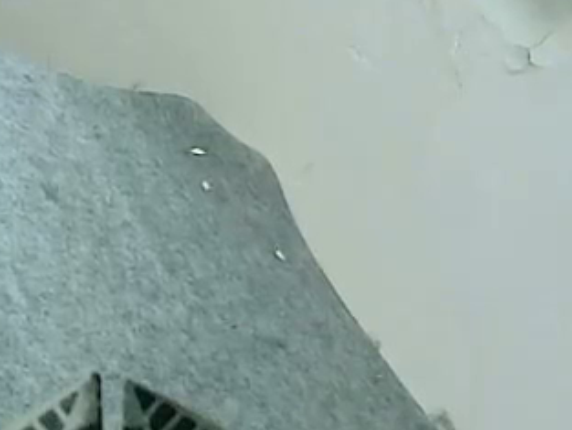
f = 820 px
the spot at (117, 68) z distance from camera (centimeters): 86
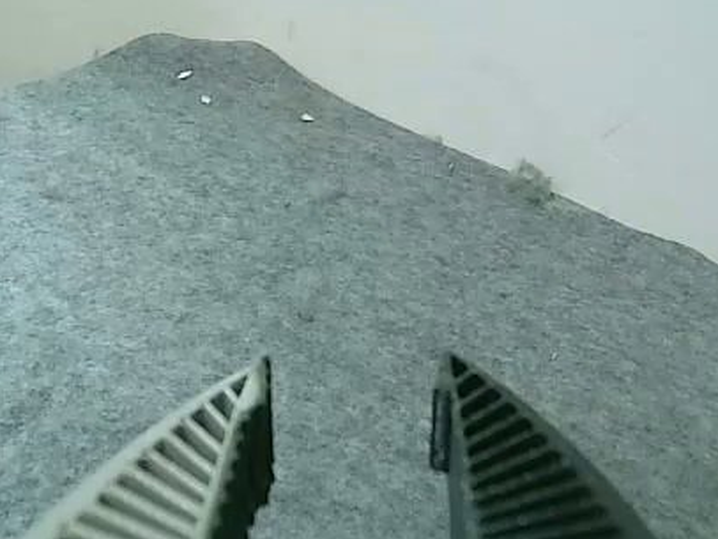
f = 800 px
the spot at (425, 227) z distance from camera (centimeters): 41
